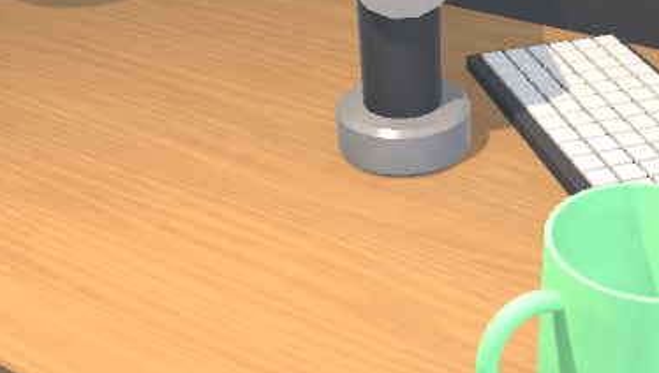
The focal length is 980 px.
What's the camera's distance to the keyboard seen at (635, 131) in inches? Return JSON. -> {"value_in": 25.3}
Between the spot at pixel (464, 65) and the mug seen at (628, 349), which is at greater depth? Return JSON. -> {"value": "spot at pixel (464, 65)"}
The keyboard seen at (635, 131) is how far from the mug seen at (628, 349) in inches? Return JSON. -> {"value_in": 11.7}
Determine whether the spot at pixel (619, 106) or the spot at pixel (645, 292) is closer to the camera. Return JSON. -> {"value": "spot at pixel (645, 292)"}
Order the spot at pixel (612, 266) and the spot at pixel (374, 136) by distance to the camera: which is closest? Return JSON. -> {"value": "spot at pixel (612, 266)"}
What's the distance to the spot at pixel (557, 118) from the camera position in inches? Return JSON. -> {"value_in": 25.9}
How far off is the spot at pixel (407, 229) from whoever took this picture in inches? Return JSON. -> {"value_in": 23.2}
